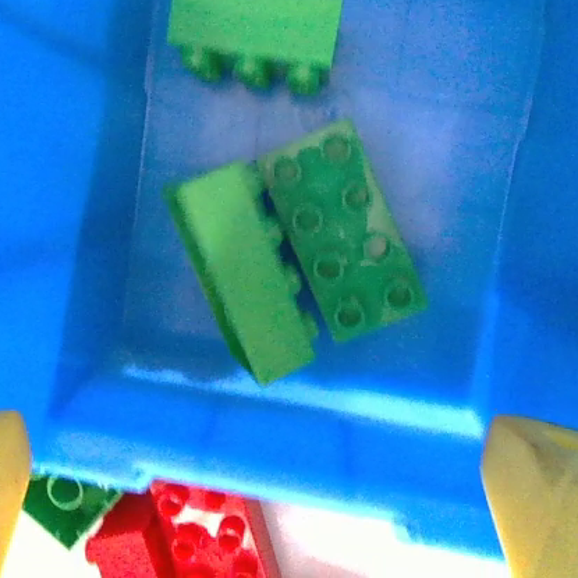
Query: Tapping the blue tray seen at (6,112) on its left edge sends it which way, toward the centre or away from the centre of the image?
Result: toward the centre
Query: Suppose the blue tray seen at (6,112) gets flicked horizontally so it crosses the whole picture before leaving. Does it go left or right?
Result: right
